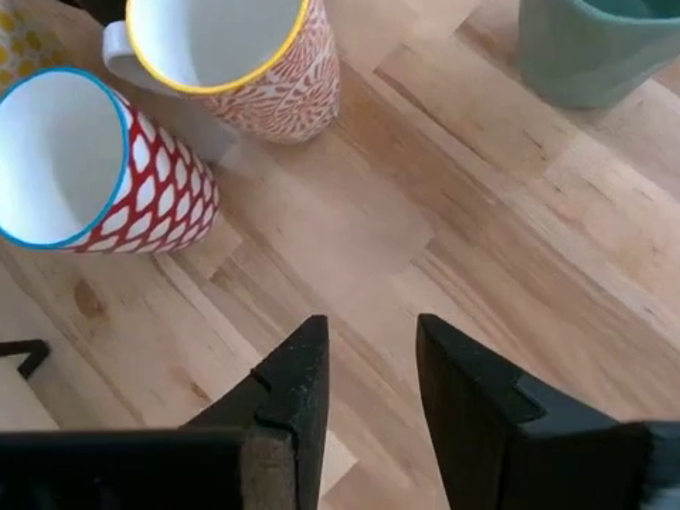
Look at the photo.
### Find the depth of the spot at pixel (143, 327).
The depth is 30.6 cm.

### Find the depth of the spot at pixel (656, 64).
The depth is 20.0 cm.

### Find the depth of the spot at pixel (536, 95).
The depth is 26.4 cm.

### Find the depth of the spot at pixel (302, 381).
The depth is 7.2 cm.

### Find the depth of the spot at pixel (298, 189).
The depth is 29.1 cm.

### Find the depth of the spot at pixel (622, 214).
The depth is 24.9 cm.

